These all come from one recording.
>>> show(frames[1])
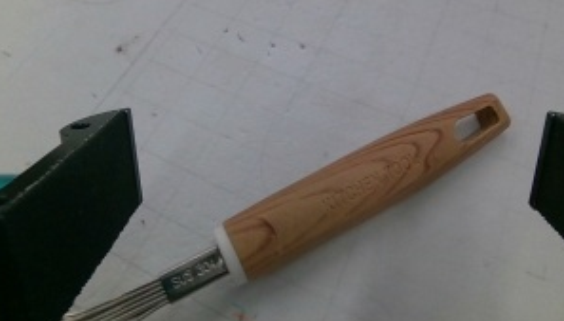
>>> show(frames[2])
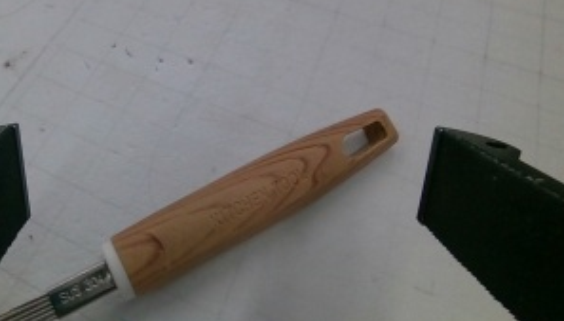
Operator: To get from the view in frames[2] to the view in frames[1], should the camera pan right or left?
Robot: left
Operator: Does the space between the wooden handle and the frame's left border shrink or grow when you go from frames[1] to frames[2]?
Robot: shrink
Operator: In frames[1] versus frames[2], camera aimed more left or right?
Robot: left
